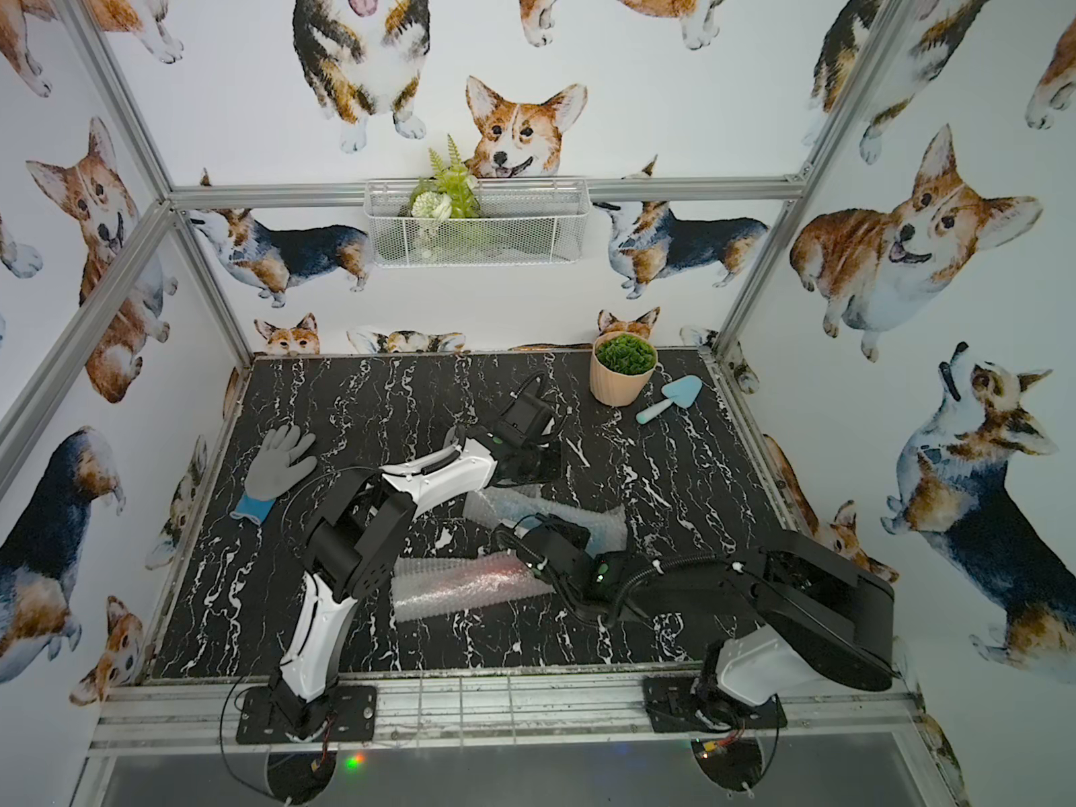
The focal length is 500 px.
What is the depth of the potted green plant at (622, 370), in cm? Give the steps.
Endpoints: (590, 368), (653, 372)
Physical size ≈ 12.9 cm
Size in pixels = √((653 - 590)² + (372 - 368)²) = 63 px
Distance = focal length × physical size / size in pixels = 500 × 12.9 / 63 = 102.4 cm
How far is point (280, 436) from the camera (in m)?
1.064
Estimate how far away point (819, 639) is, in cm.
43.1
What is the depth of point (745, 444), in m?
1.086
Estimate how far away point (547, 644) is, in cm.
81.6
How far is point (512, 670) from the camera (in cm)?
80.4
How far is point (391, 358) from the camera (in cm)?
124.4
